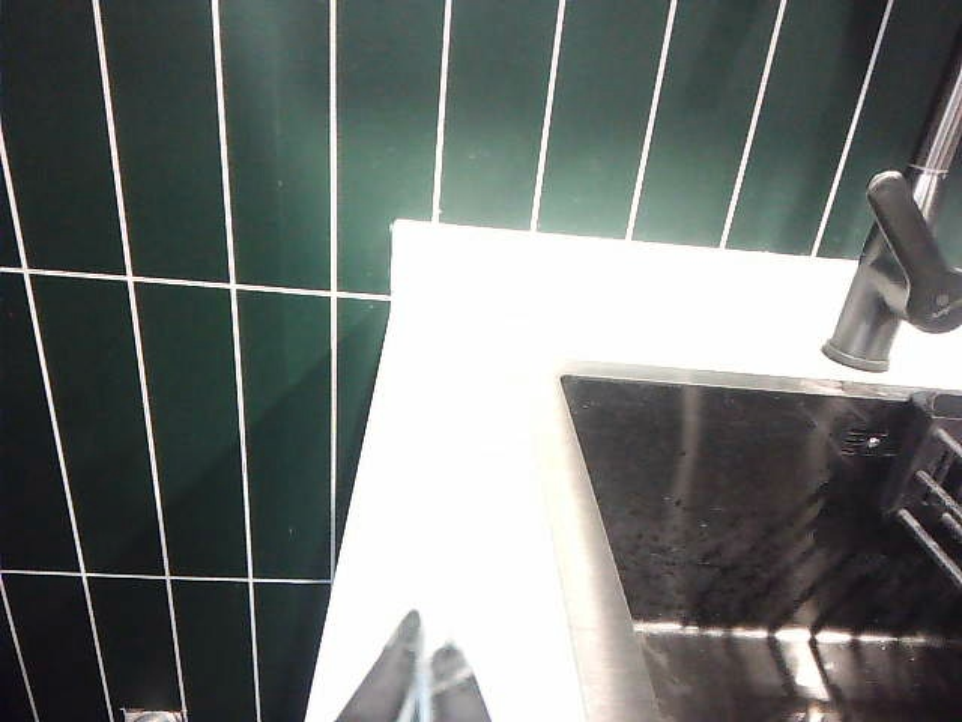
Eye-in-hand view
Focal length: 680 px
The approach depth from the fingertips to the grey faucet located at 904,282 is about three hundred forty-one millimetres.
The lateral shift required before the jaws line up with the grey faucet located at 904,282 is two hundred sixty-four millimetres to the right.
